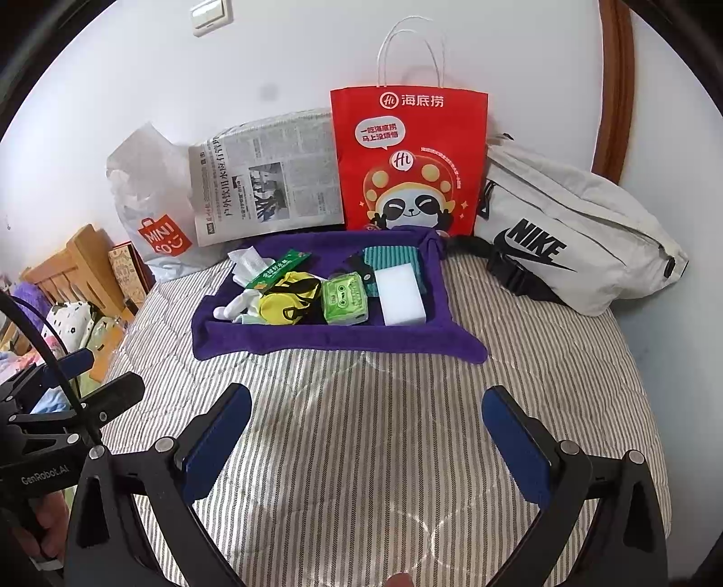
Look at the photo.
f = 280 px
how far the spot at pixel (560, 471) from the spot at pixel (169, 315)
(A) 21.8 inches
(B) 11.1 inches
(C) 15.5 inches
A
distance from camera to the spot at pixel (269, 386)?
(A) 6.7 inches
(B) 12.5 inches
B
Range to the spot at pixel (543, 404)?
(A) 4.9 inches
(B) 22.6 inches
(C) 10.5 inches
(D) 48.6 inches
C
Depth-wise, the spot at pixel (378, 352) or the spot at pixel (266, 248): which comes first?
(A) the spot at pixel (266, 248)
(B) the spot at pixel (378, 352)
B
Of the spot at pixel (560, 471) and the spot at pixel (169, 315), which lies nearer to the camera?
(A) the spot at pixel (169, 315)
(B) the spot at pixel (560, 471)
B
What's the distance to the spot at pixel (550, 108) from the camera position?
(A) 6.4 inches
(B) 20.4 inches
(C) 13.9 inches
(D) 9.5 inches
C
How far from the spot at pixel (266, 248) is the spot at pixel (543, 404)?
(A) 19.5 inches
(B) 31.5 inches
A
